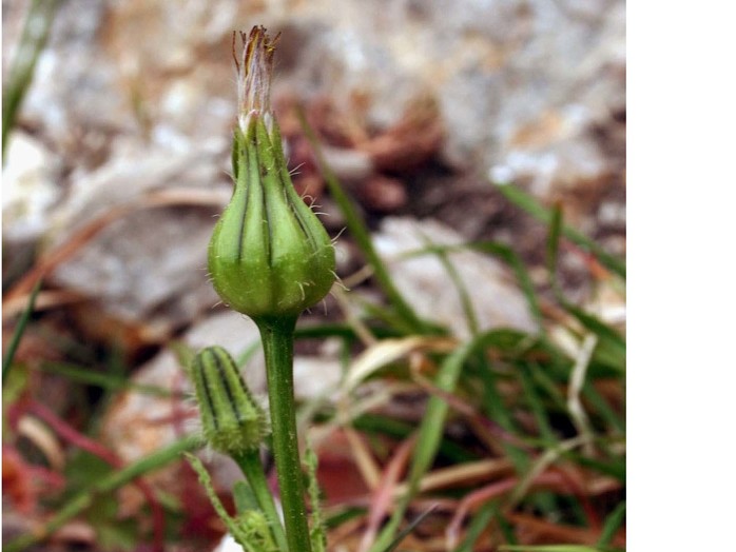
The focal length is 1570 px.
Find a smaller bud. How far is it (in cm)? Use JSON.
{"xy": [227, 403], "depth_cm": 15.8}
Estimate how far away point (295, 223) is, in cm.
13.2
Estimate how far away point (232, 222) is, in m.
0.131
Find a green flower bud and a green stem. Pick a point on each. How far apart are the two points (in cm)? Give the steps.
Green flower bud: pixel (266, 210), depth ≈ 13.1 cm
Green stem: pixel (301, 545), depth ≈ 14.0 cm
Difference across the image ≈ 2.9 cm
Depth difference = 14.0 - 13.1 = 0.9 cm
Total distance = √(difference across the image² + depth difference²) = √(2.9² + 0.9²) = 3.0 cm
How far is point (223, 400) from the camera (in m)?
0.159
